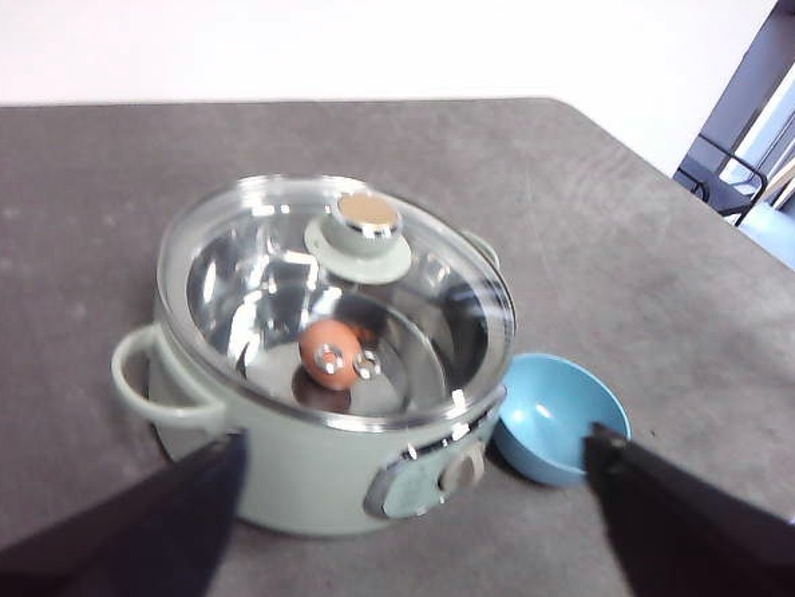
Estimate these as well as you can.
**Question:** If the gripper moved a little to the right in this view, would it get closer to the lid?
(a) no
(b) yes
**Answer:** a

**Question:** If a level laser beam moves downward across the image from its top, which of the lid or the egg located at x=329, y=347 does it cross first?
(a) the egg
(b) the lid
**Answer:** b

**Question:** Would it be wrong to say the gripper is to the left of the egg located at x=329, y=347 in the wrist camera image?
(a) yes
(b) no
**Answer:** a

